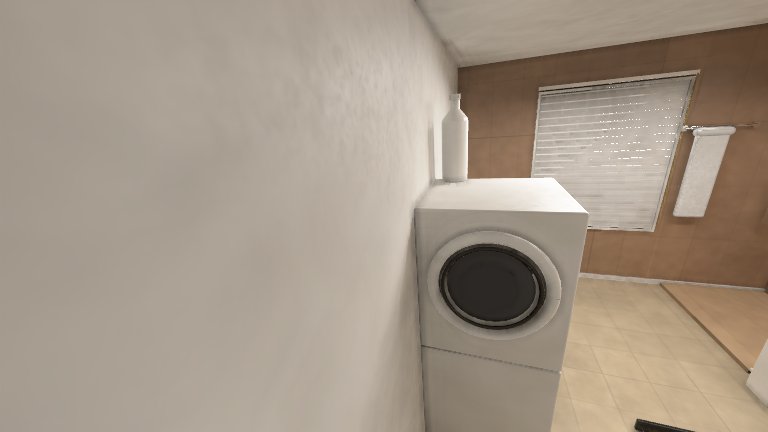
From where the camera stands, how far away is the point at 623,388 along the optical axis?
82.79 inches

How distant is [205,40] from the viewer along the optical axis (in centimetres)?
31.8

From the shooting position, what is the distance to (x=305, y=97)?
499 mm

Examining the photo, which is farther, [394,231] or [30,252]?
[394,231]

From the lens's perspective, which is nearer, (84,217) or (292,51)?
(84,217)

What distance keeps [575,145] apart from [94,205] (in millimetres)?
3730

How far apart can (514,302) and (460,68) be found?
281.3cm

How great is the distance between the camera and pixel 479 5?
1.330 m

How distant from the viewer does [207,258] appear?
1.082ft

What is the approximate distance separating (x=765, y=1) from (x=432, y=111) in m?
2.171

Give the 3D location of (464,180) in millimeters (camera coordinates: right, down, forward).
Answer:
(512, -226, 1728)

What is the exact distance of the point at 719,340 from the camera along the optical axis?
7.821ft

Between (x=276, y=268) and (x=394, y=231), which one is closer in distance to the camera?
(x=276, y=268)

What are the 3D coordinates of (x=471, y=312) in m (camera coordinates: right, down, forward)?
(0.448, 0.495, 1.391)

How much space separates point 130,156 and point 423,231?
1.169 meters

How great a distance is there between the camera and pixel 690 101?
2.564 m

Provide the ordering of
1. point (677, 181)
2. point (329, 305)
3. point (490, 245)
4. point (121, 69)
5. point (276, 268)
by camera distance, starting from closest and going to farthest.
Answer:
point (121, 69) → point (276, 268) → point (329, 305) → point (490, 245) → point (677, 181)

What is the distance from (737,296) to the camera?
9.400 ft

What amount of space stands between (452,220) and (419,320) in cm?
64.5

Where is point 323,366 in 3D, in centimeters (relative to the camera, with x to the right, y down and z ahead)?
(-13.1, 32.7, 59.0)

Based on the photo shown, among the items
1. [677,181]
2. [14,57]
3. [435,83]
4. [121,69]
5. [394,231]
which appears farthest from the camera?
[677,181]

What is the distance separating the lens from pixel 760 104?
246.2cm

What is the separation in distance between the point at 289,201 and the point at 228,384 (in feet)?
0.903
